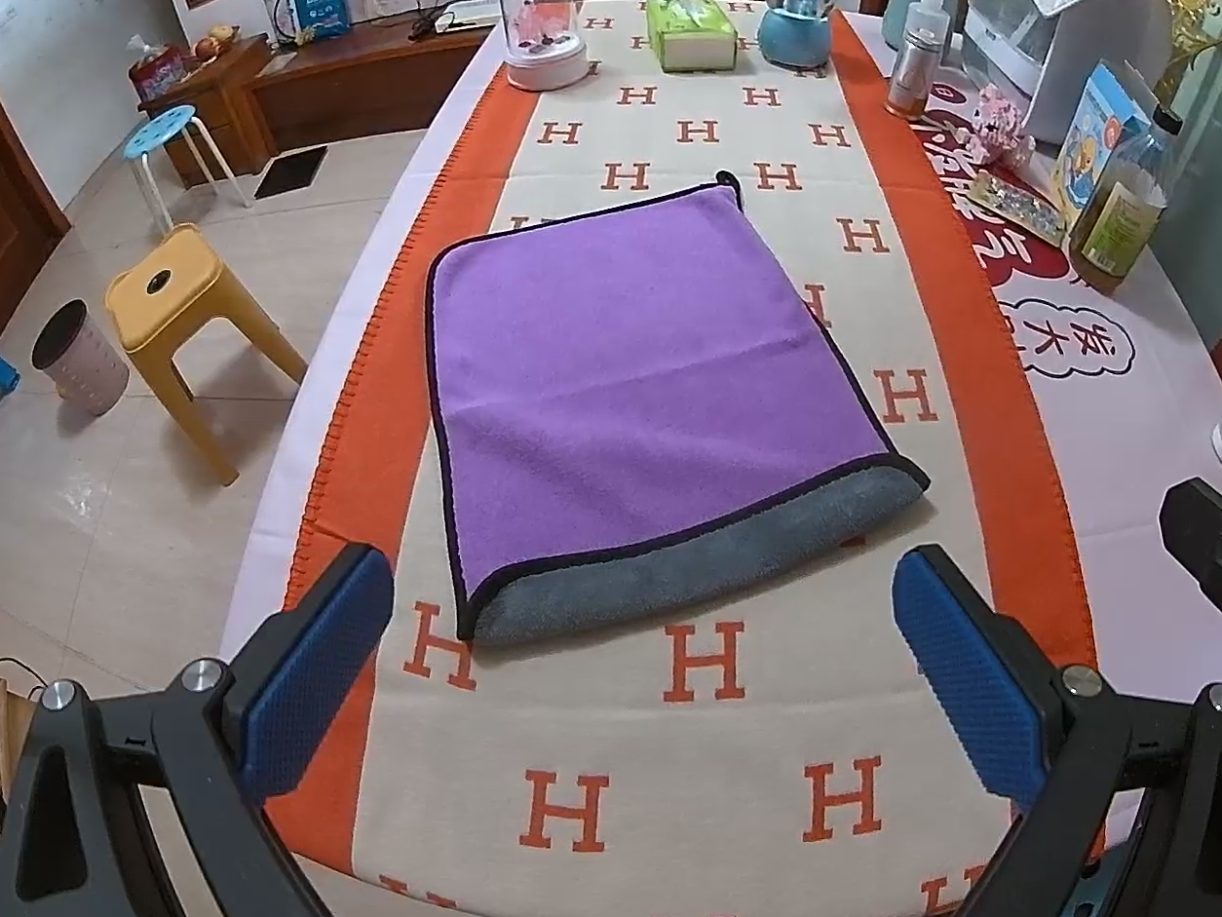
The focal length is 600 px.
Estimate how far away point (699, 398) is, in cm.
40.5
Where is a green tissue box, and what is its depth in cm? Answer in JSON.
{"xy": [692, 34], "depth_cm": 65.7}
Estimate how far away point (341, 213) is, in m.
1.772
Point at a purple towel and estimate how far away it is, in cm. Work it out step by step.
Pixel: (641, 363)
Edges: (438, 462), (842, 354)
Span in pixels = sqrt((842 - 438)^2 + (462 - 354)^2) = 418 px
Physical span: about 29.4 cm
Distance = focal length * physical span / span in pixels = 600 * 29.4 / 418 = 42.2 cm
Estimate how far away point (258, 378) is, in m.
1.382
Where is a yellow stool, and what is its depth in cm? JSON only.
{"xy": [183, 324], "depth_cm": 95.8}
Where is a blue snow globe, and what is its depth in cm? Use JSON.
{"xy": [797, 18], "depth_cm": 65.9}
